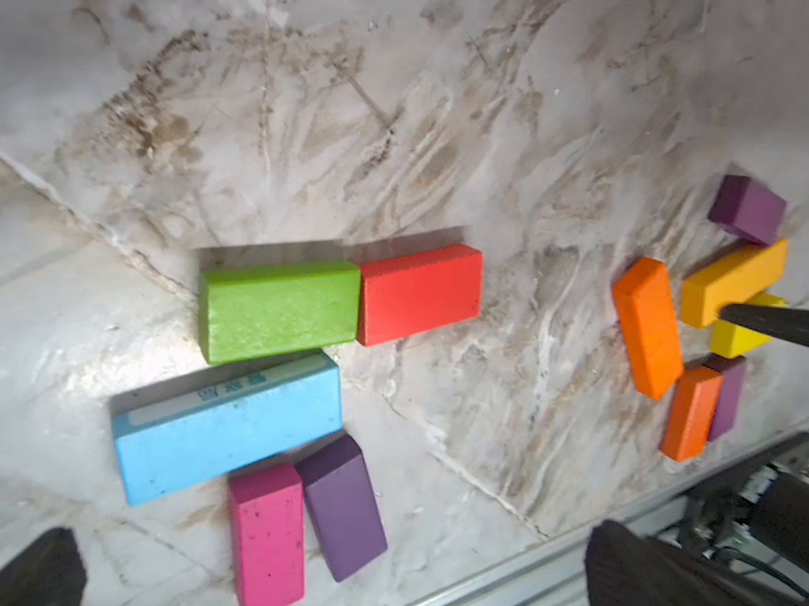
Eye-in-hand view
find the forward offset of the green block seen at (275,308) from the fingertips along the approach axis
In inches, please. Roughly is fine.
4 in
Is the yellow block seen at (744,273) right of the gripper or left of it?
Right
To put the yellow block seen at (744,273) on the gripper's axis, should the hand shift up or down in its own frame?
Down
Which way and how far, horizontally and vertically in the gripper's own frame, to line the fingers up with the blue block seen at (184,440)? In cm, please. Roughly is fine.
Left: 5 cm, then down: 5 cm
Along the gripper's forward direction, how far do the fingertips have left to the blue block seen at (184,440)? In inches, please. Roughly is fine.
3 in
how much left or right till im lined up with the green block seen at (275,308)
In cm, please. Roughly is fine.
Left: 2 cm
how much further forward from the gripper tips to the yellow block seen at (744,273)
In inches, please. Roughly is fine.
9 in
